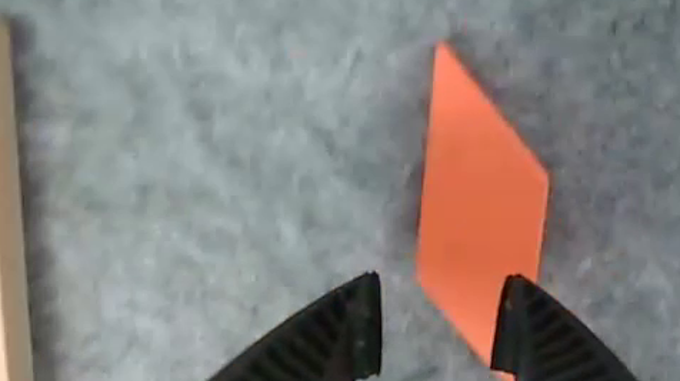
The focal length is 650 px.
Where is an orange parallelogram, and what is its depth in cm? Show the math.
Location: (482, 211)
Endpoints: (420, 199), (546, 211)
Span in the image = √((546 - 420)² + (211 - 199)²) = 127 px
True span ≈ 2.7 cm
Depth = focal length × true span / span in the image = 650 × 2.7 / 127 = 13.8 cm
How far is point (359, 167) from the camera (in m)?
0.136
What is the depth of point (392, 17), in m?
0.131
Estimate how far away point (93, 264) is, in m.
0.140
